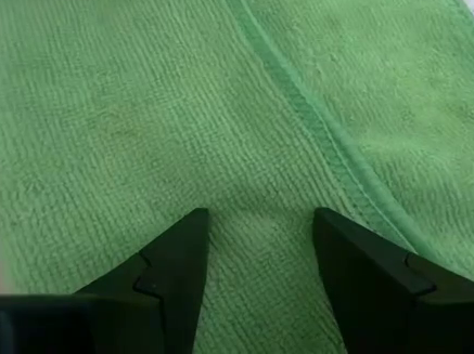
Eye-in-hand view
### In this camera frame, is the towel at (161,105) above or below where the gripper is pointing, i.e. should it move up or down?
up

### side-to-side offset of the towel at (161,105) from fingertips
Say it as you would aloud.
left thirty-seven millimetres

### How deep is the towel at (161,105) relative to the fingertips, in the gripper's pointing direction? Say it as you would aloud.
twenty-eight millimetres

